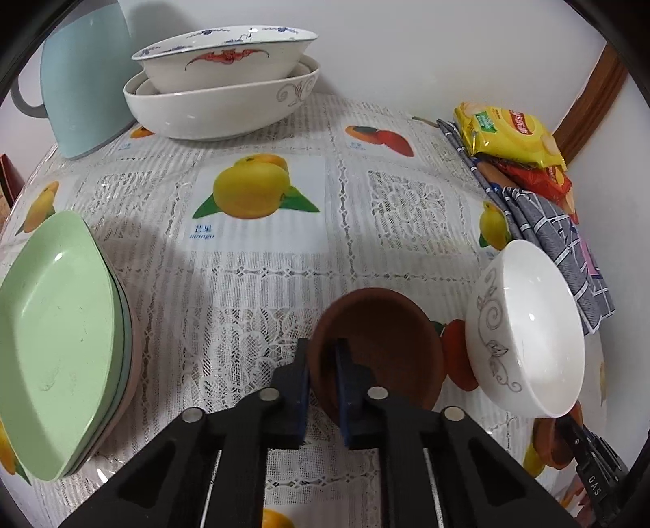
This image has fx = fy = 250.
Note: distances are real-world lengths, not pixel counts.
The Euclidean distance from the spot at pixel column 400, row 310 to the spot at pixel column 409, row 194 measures 5.2in.
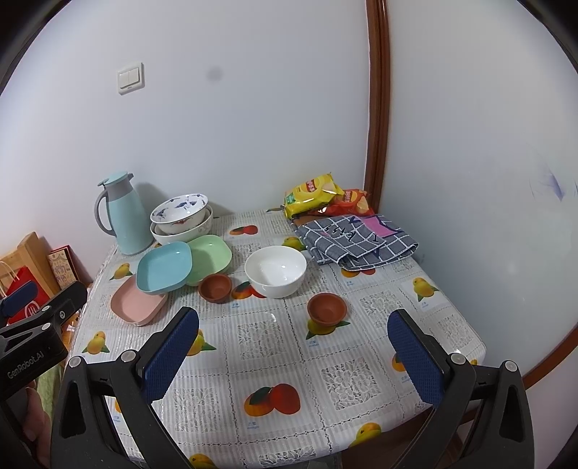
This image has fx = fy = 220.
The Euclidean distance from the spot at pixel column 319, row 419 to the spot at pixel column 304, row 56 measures 34.4in.
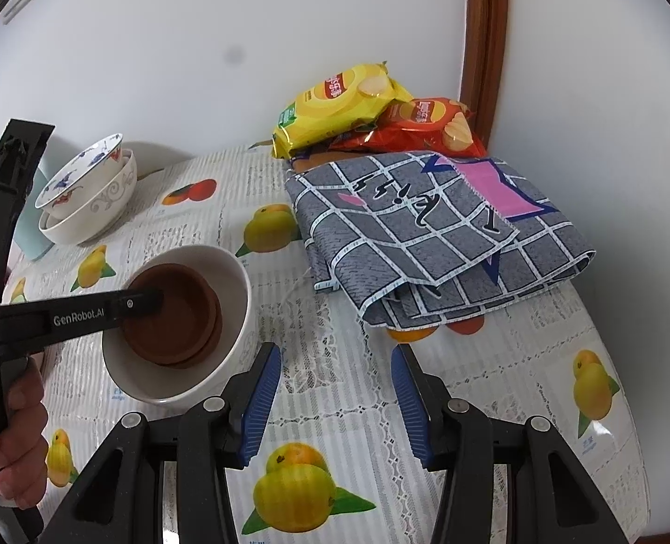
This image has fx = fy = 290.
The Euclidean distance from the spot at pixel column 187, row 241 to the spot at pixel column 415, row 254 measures 9.3in.
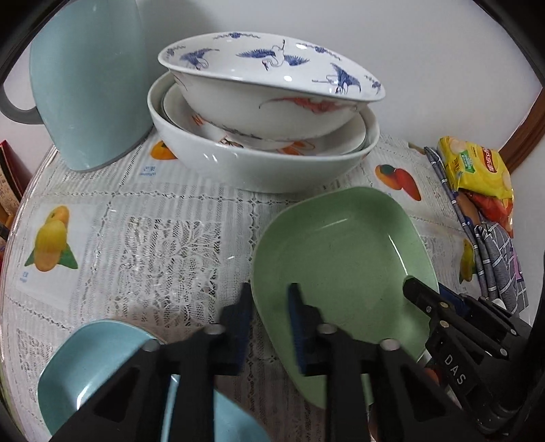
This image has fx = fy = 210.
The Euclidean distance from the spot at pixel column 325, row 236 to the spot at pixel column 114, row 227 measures 6.5in.
